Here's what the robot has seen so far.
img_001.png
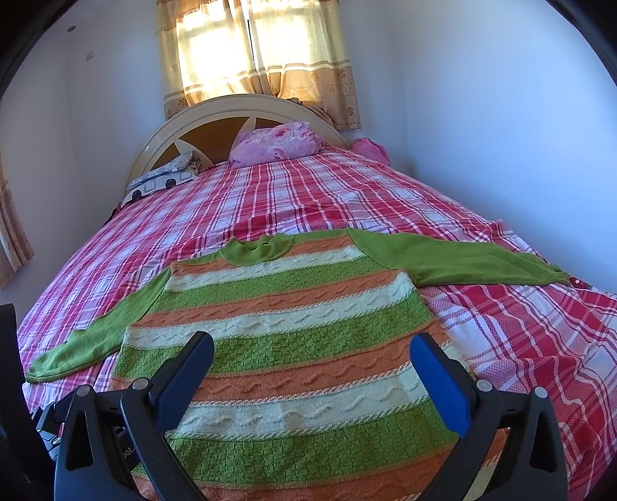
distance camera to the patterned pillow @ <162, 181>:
1.279 m
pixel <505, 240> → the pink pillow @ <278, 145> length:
1.249 m
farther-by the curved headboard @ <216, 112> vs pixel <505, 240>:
1.018 m
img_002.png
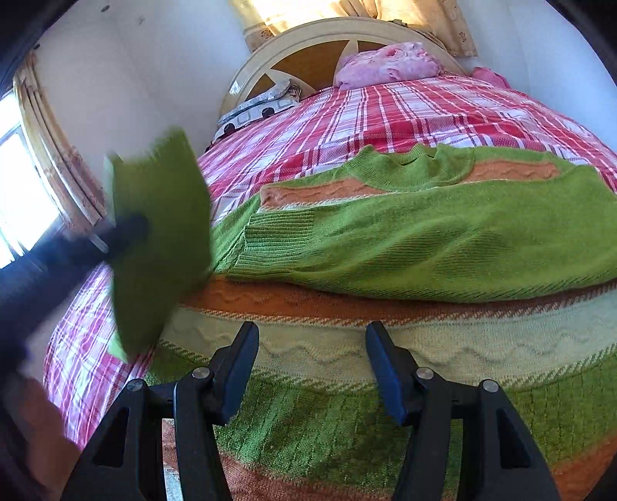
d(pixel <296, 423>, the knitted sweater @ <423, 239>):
0.121 m
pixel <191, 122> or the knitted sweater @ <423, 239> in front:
the knitted sweater @ <423, 239>
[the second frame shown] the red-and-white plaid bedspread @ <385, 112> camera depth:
0.415 m
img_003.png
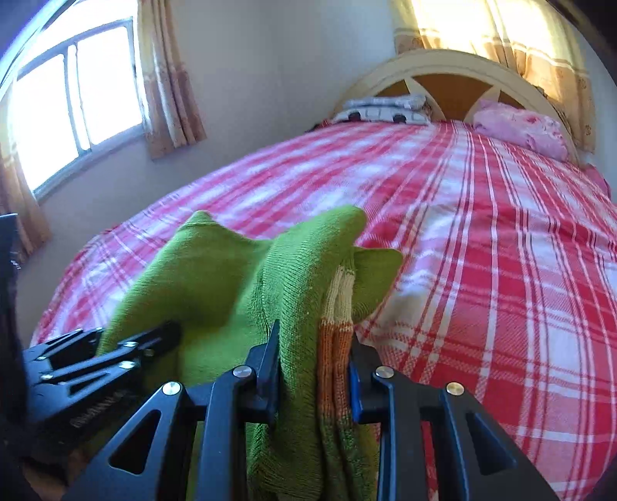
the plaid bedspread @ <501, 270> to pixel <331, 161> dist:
0.464 m
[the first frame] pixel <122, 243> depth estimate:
0.640 m
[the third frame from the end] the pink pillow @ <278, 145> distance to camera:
1.250 m
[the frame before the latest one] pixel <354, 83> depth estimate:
0.898 m
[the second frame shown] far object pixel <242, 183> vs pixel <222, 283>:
pixel <242, 183>
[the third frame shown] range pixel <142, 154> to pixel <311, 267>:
1.553 m
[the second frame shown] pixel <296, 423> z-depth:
0.090 m
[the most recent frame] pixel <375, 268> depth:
0.148 m
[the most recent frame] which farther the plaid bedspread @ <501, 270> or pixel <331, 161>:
pixel <331, 161>
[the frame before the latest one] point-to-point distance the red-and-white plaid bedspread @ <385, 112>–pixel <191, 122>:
1.923 m
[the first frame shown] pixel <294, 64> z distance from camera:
1.318 m
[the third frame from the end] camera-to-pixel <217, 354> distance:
0.236 m
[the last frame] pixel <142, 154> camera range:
1.057 m
